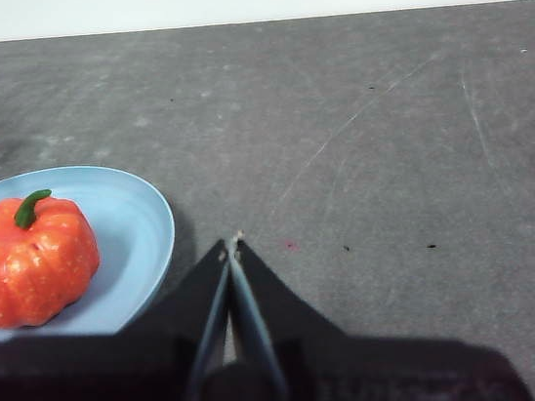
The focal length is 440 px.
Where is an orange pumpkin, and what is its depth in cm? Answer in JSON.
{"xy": [23, 260], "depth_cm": 23.4}
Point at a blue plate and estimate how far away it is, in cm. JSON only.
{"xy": [140, 216], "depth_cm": 32.8}
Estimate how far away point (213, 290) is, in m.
0.096
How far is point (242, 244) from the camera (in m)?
0.128
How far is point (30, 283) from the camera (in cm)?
23.3
